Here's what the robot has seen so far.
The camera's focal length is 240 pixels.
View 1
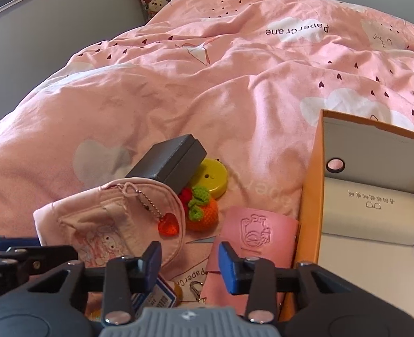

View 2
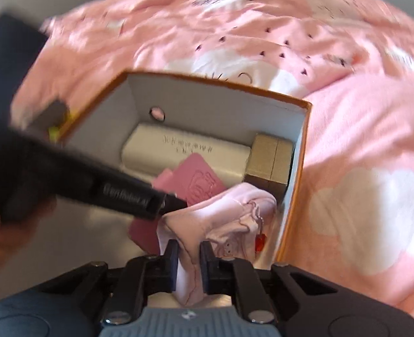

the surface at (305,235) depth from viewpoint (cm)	22.4
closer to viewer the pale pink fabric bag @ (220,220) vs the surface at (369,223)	pale pink fabric bag @ (220,220)
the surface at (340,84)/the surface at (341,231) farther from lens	surface at (340,84)
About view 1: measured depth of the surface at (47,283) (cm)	6.1
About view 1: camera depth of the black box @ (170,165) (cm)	23.9
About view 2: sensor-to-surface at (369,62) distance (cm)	40.5
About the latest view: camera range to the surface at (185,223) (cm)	12.4
